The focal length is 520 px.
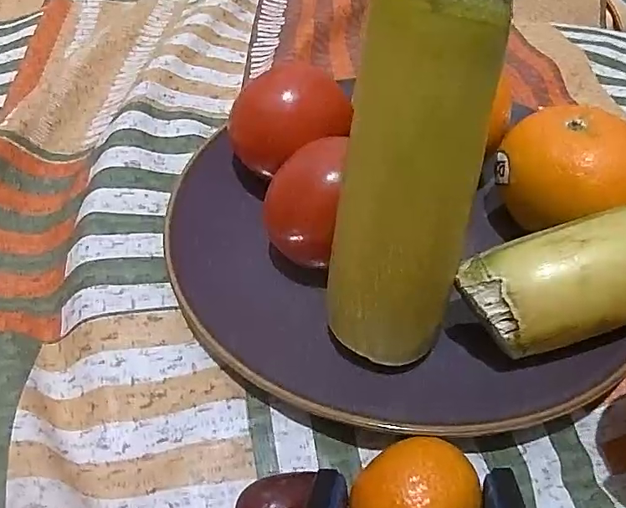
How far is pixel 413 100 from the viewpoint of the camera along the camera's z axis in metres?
0.114

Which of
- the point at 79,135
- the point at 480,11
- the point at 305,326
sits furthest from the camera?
the point at 79,135

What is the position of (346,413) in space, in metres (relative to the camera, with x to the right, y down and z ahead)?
(0.008, 0.041, 0.129)

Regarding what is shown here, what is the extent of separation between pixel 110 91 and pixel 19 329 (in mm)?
166

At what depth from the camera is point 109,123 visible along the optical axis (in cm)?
23.5

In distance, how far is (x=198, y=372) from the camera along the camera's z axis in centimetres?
15.4

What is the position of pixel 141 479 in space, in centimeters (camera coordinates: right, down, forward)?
(-5.2, 6.2, 13.3)

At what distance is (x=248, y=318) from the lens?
15.8cm

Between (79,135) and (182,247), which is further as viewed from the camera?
(79,135)

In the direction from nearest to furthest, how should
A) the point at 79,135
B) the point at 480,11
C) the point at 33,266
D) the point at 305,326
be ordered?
the point at 480,11
the point at 305,326
the point at 33,266
the point at 79,135

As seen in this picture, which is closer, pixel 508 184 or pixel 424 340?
pixel 424 340

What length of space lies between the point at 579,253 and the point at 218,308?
0.108 meters

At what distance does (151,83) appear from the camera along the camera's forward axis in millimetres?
243

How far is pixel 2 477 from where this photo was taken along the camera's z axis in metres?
0.124

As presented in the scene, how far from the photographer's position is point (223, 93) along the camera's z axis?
0.261 metres

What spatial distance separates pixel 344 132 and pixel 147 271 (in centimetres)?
8.9

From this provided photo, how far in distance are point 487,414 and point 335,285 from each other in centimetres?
5.6

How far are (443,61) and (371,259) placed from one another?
53 mm

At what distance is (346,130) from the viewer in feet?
0.649

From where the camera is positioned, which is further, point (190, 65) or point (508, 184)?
point (190, 65)

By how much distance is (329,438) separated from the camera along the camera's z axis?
13.8 centimetres

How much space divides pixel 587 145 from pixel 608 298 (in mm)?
62

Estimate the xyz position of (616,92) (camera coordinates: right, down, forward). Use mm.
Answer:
(182, -111, 274)
